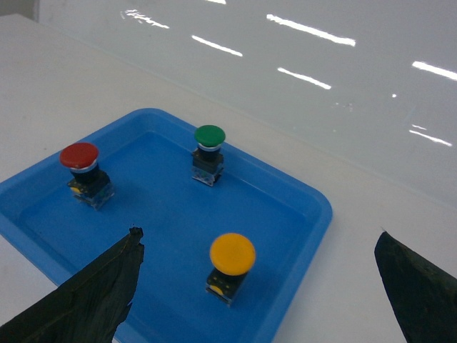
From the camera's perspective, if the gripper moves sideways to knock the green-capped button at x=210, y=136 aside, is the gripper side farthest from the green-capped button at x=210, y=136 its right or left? Right
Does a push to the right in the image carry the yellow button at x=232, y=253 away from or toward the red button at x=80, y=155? Away from
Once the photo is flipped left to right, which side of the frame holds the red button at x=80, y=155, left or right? Right
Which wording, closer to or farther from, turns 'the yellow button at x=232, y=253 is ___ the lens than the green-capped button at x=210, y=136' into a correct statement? Closer to
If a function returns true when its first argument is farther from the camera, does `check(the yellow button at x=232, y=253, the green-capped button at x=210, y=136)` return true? No
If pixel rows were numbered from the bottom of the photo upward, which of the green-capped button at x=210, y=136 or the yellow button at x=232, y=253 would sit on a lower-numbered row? The yellow button
